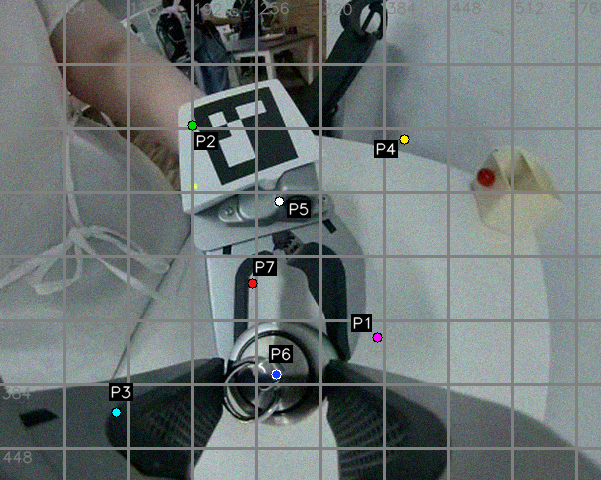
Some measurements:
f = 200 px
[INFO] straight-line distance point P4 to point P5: 103.7 cm
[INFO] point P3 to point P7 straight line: 24.2 cm
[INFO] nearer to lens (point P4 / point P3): Point P3
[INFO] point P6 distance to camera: 7.9 cm
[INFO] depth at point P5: 12.0 cm
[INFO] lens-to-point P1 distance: 22.0 cm
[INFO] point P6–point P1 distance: 18.2 cm
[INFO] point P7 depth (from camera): 27.0 cm
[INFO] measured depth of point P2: 10.0 cm
